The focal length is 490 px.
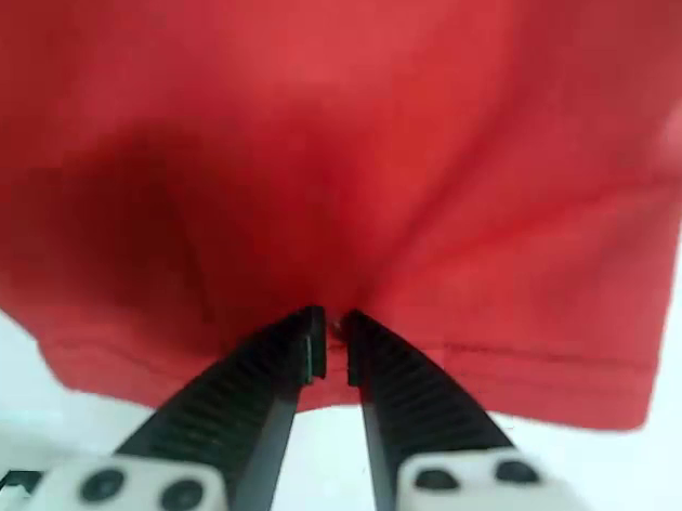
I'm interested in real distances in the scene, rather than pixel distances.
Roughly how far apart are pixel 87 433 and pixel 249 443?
17.7 centimetres

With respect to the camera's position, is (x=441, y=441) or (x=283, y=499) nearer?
(x=441, y=441)

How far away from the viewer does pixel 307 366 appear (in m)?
0.123

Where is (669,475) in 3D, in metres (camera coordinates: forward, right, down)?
(0.205, 0.140, 0.094)

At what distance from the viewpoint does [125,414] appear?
0.708 ft

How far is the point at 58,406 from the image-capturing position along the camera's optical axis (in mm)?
218

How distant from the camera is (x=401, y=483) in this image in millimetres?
74

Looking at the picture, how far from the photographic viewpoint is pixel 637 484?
20.9 centimetres

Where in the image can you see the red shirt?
(351, 158)

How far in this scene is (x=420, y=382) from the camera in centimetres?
10.3

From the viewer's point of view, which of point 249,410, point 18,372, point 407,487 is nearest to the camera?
point 407,487

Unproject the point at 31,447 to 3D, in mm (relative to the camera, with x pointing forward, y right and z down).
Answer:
(233, -146, 91)

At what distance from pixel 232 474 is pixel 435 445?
0.034 meters

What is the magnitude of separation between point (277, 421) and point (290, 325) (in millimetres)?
31

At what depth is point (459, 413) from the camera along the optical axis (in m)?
0.093

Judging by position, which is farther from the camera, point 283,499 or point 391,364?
point 283,499

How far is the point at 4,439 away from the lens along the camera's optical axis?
232mm

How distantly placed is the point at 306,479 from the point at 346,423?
42mm
